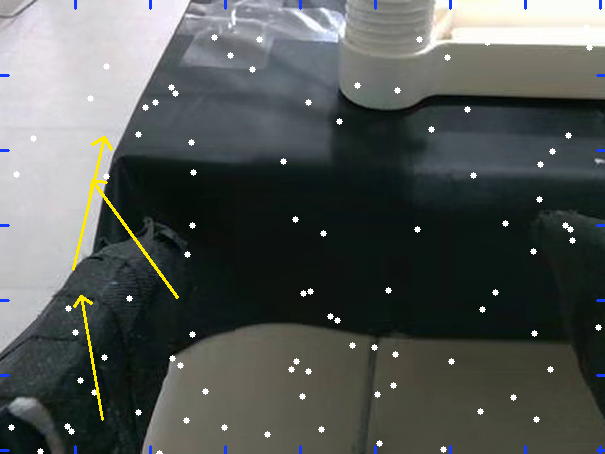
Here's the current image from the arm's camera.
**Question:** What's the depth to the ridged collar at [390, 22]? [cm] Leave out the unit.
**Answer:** 29.5

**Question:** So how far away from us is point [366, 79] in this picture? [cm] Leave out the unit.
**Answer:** 31.3

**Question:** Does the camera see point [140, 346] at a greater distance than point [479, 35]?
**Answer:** Nope.

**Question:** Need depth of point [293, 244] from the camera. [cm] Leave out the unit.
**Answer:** 29.7

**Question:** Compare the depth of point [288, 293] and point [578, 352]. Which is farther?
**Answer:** point [288, 293]

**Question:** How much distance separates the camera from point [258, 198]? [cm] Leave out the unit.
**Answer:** 28.6

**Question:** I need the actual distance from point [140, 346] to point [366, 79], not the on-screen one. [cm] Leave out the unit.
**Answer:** 25.8

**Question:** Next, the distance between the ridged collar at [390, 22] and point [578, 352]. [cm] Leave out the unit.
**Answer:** 24.4

